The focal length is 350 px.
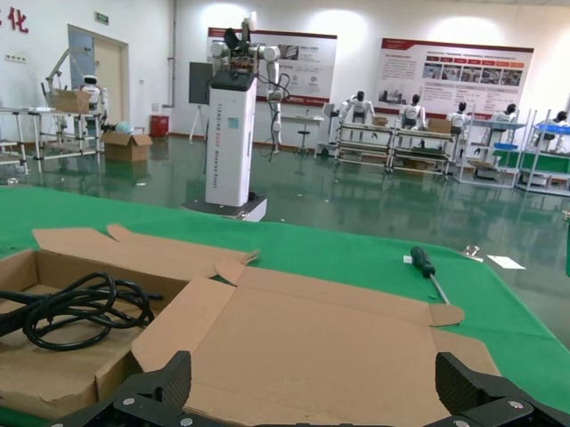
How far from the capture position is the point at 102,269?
47.5 centimetres

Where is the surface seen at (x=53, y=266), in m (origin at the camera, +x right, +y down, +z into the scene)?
(-0.329, 0.072, 0.488)

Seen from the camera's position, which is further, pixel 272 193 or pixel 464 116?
pixel 464 116

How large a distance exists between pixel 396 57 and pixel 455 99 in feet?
4.12

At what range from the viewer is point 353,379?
0.33 metres

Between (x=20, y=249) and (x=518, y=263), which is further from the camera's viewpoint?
(x=518, y=263)

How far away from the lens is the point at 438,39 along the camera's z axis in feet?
19.14

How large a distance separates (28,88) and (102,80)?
1197 mm

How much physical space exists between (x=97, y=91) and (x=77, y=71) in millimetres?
632

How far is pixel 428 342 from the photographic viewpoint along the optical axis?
1.344 feet

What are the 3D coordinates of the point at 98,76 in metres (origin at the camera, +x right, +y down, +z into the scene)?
(-3.050, -2.248, 5.589)

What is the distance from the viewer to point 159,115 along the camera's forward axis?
6.69 meters

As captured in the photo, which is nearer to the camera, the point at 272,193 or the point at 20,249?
the point at 20,249

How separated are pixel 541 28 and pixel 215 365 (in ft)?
24.25

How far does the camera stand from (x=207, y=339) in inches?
14.26

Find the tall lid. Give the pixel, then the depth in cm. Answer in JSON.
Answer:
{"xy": [312, 338], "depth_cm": 39.1}

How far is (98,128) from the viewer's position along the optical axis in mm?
5088

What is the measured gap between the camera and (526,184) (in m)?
5.40
